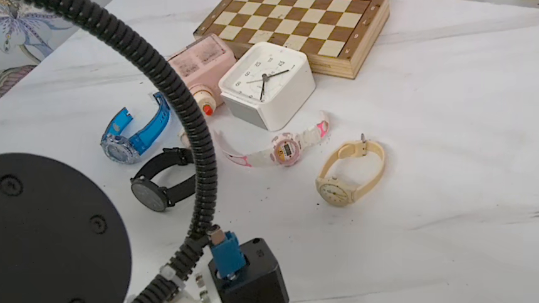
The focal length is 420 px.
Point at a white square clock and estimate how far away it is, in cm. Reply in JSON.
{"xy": [269, 79], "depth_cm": 47.9}
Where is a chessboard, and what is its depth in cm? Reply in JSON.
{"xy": [328, 24], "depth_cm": 52.5}
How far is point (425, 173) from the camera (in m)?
0.401
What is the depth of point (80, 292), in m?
0.122
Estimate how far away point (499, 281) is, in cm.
32.9
